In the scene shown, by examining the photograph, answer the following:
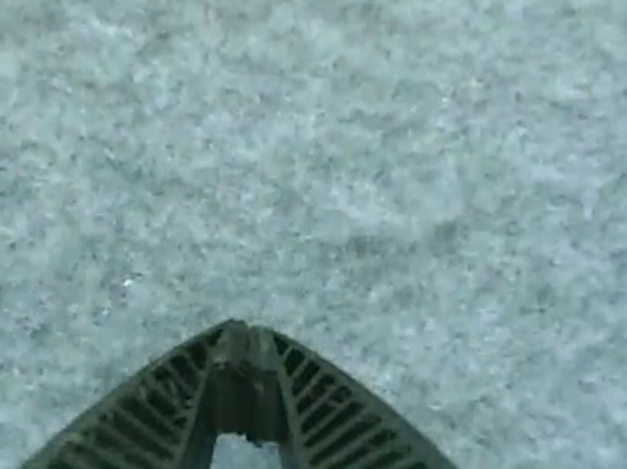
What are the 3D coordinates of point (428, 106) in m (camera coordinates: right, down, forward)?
(0.023, -0.026, 0.142)

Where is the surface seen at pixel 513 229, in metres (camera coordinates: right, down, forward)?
(0.039, -0.001, 0.139)

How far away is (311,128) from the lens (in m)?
0.142

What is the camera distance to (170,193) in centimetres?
14.2

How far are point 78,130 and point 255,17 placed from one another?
0.143 feet

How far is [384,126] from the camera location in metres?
0.142

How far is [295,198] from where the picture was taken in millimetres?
141

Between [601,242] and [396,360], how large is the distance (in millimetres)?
46

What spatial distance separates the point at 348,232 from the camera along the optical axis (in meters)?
0.140

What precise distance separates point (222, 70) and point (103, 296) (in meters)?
0.052

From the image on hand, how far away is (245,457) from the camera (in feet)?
0.445

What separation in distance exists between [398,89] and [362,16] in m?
0.017

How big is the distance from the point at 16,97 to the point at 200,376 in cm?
7.6

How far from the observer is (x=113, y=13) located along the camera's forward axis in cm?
14.7

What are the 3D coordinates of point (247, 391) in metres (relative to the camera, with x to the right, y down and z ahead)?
(-0.011, 0.026, 0.116)

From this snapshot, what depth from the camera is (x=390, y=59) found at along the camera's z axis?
143 millimetres

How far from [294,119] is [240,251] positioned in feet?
0.095

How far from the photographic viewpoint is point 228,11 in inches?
5.74
